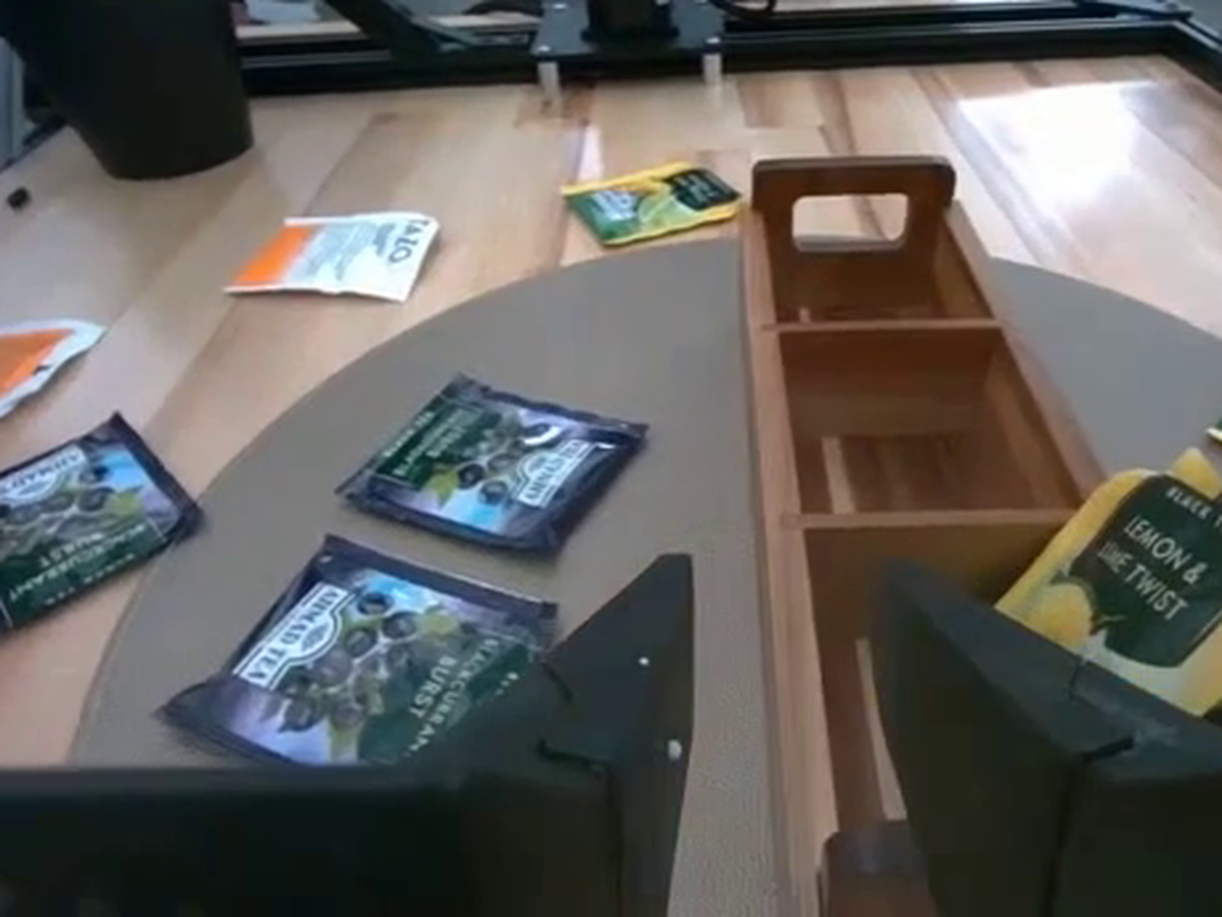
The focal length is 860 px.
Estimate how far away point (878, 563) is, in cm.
19.0
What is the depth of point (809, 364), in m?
0.25
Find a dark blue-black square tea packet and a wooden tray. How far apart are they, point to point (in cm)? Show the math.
Dark blue-black square tea packet: at (494, 470), depth ≈ 26.5 cm
Wooden tray: at (923, 462), depth ≈ 26.0 cm
Gap in the image plane ≈ 13.1 cm
Depth gap = 26.5 - 26.0 = 0.5 cm
Total distance = √(gap in the image plane² + depth gap²) = √(13.1² + 0.5²) = 13.1 cm
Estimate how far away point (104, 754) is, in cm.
20.1
